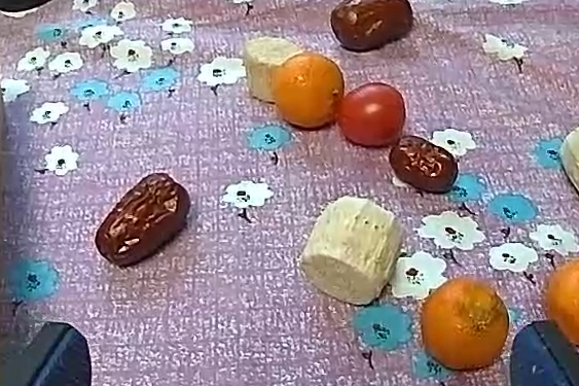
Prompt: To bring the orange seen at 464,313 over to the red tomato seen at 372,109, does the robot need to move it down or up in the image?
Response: Up

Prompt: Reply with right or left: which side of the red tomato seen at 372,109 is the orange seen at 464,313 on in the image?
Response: Right

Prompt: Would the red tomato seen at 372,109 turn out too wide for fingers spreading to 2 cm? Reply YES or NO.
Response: YES

